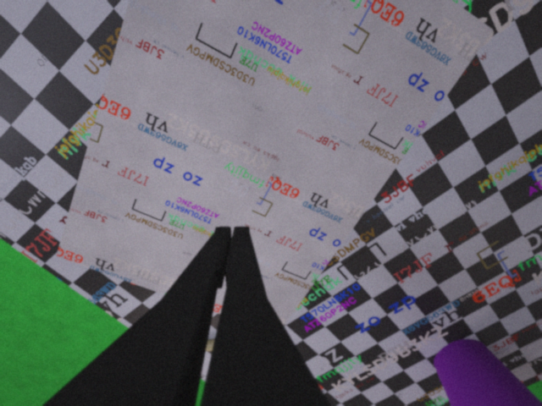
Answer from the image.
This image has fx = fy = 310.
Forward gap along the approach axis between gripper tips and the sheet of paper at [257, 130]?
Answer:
Approx. 109mm.
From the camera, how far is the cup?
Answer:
Close to 280mm.
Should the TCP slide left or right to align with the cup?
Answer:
For the cup, it's right.
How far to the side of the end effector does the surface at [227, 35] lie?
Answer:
10mm to the left.
